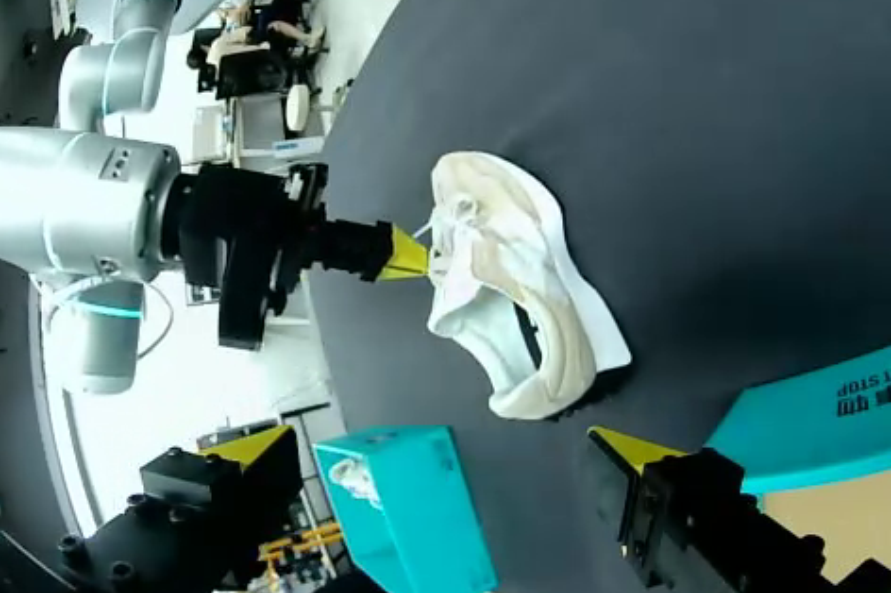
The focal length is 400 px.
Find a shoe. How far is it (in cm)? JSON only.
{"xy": [486, 312], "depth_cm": 35.6}
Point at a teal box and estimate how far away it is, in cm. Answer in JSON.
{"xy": [418, 542], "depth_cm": 48.5}
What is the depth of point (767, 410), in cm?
17.1
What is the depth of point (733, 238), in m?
0.228
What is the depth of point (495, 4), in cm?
37.8
